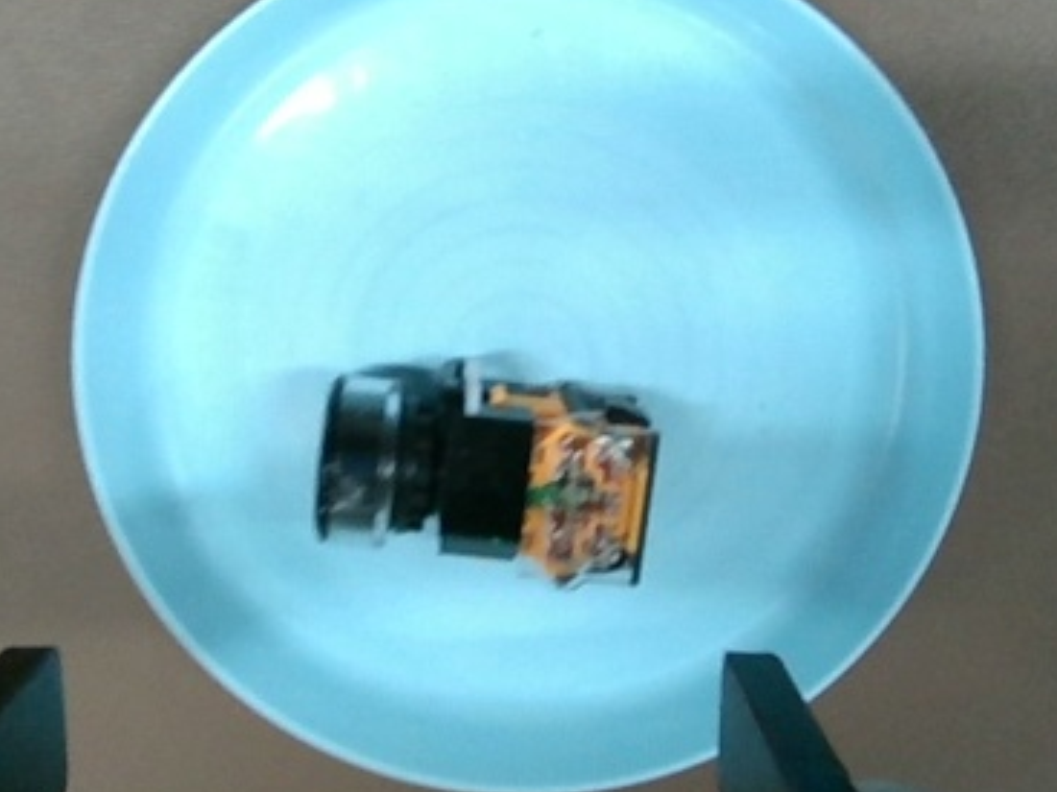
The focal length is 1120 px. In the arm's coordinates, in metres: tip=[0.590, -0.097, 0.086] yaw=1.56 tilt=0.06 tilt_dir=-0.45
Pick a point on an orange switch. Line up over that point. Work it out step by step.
Orange switch: pixel (528, 488)
Where the gripper would land: (424, 517)
Offset right in the image ~ 0.022 m
Offset up in the image ~ 0.015 m
Image right, in the arm's axes = (cos(yaw), sin(yaw)) = (cos(1.56), sin(1.56)) = (0.011, 1.000)
Image up, in the arm's axes = (-sin(yaw), cos(yaw)) = (-1.000, 0.011)
Move = offset right * image right + offset up * image up = 0.022 * (0.011, 1.000) + 0.015 * (-1.000, 0.011) = (-0.015, 0.022) m
Target = tip + move = (0.590, -0.097) + (-0.015, 0.022) = (0.575, -0.075) m
Distance to move = sqrt((-0.015)**2 + 0.022**2) = 0.027 m
Lined up already (within 0.02 m)? 0.027 >= 0.02, so no
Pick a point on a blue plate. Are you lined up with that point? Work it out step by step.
Blue plate: pixel (802, 168)
Where the gripper would land: (424, 517)
Offset right in the image ~ 0.080 m
Offset up in the image ~ 0.076 m
Image right, in the arm's axes = (cos(yaw), sin(yaw)) = (cos(1.56), sin(1.56)) = (0.011, 1.000)
Image up, in the arm's axes = (-sin(yaw), cos(yaw)) = (-1.000, 0.011)
Move = offset right * image right + offset up * image up = 0.080 * (0.011, 1.000) + 0.076 * (-1.000, 0.011) = (-0.075, 0.081) m
Target = tip + move = (0.590, -0.097) + (-0.075, 0.081) = (0.515, -0.016) m
Distance to move = sqrt((-0.075)**2 + 0.081**2) = 0.110 m
Lined up (within 0.02 m)? 0.110 >= 0.02, so no
